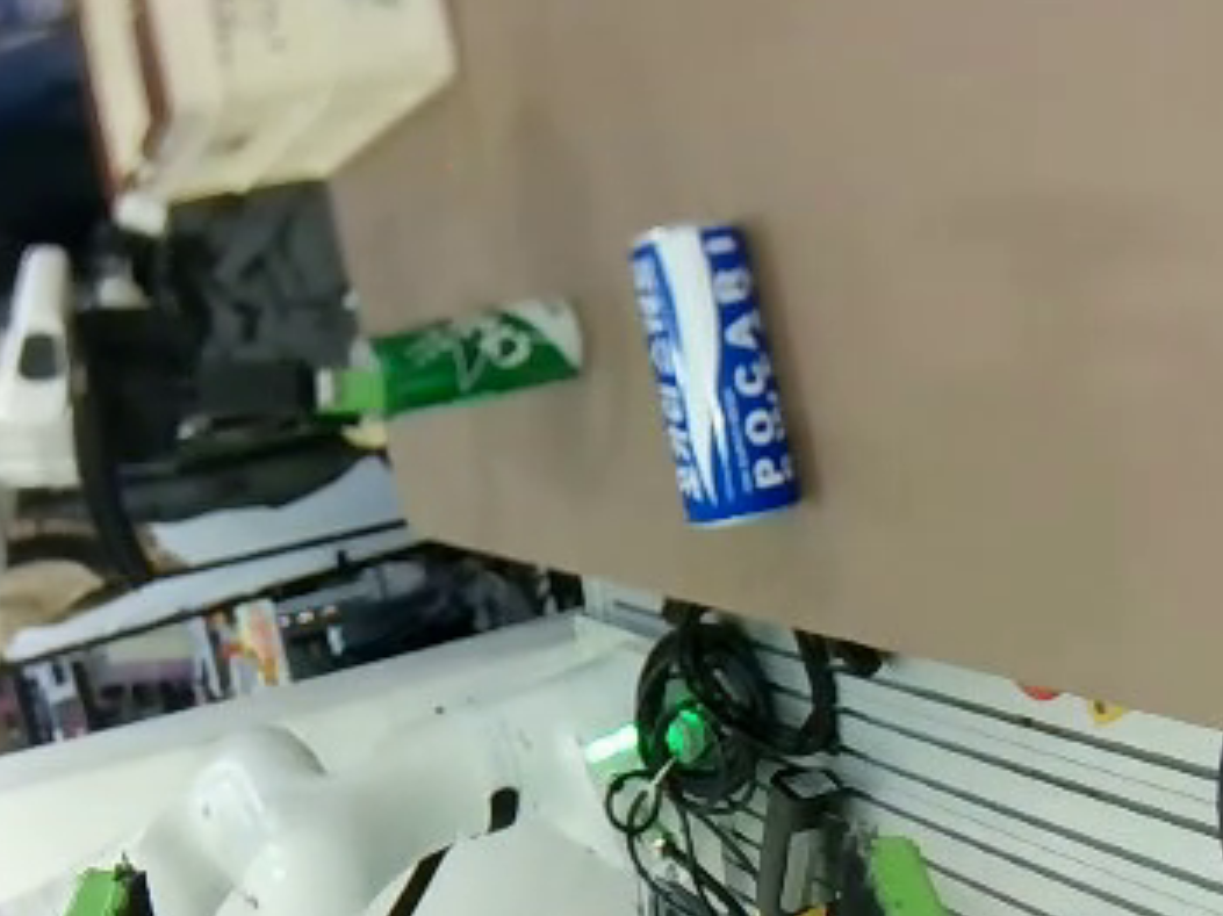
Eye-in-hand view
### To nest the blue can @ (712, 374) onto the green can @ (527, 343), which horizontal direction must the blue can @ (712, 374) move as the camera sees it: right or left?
left

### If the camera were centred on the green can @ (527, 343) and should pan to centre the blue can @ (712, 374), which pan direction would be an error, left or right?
left

